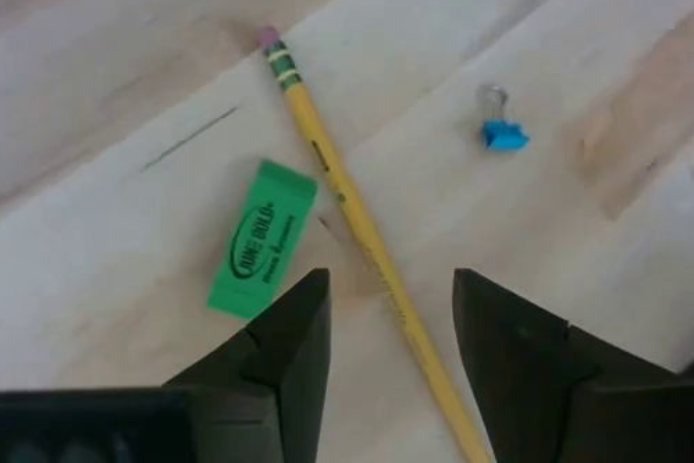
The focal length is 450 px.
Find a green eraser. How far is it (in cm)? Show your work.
Pixel: (262, 235)
Edges: (235, 316), (292, 170)
Size in the image = √((292 − 235)² + (316 − 170)²) = 157 px
Real size ≈ 4.8 cm
Depth = focal length × real size ÷ size in the image = 450 × 4.8 ÷ 157 = 13.8 cm
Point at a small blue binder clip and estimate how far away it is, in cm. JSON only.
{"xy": [504, 132], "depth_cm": 16.2}
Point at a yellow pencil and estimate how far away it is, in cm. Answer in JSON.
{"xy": [356, 223], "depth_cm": 15.1}
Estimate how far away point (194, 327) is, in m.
0.136
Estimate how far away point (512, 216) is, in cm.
16.9
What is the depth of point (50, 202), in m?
0.128
